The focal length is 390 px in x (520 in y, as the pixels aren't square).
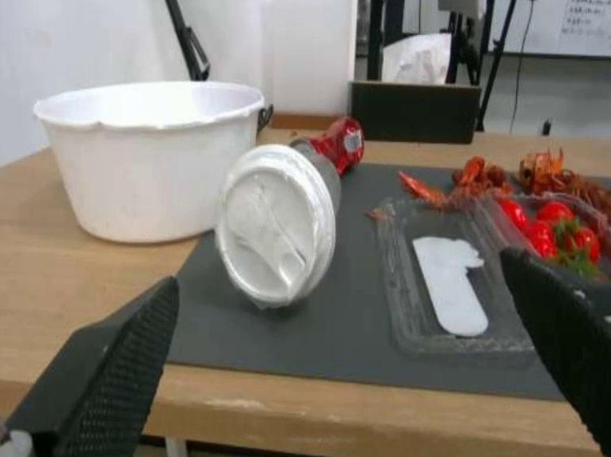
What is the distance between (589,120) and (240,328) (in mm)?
3067

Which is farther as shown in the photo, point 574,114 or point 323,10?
point 574,114

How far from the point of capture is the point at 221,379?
0.797 ft

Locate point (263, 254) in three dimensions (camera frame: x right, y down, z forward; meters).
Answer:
(-0.029, 0.013, 0.268)

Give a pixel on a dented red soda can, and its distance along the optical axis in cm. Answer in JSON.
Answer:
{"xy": [337, 143], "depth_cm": 50.5}

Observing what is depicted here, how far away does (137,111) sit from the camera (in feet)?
1.622

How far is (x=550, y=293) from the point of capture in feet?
0.307

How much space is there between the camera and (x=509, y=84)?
255.6 cm

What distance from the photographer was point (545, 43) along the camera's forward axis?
2.320 m

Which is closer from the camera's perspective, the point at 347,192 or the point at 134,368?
the point at 134,368

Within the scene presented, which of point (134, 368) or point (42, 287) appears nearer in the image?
point (134, 368)

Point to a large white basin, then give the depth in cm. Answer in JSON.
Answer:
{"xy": [148, 155], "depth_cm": 33.3}

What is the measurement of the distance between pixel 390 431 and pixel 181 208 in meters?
0.247

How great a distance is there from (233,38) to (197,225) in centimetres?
49.0

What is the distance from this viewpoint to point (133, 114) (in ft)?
1.608

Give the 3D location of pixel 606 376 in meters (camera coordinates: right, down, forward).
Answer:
(0.061, 0.022, 0.077)

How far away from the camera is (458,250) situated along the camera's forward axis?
347 mm

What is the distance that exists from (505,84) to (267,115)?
234.0 centimetres

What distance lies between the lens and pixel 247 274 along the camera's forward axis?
10.84 inches

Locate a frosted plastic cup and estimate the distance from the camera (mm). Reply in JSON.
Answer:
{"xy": [278, 222], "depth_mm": 263}

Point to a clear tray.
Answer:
(441, 286)
